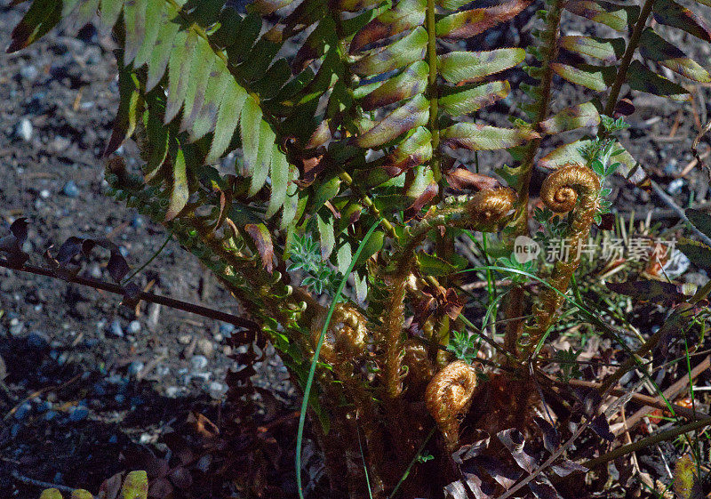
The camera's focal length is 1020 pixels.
The golden fiddlehead seen at column 584, row 210 sits 22.1 inches from the camera.
From the lens, the spot at pixel column 425, row 90 is about 22.8 inches away.
A string stretched from the green grass blade seen at column 315, row 359 to the golden fiddlehead seen at column 584, row 210 would measure 6.7 inches.
The green grass blade seen at column 315, row 359 appears at a camera distance of 20.4 inches.
The spot at pixel column 259, row 85 and the spot at pixel column 340, row 321 sit about 5.5 inches from each other.
Taking depth into account, the spot at pixel column 339, row 108 and the spot at pixel column 425, row 90 are 2.0 inches apart.
From where the picture was taken, the spot at pixel column 339, row 108 is about 22.3 inches away.
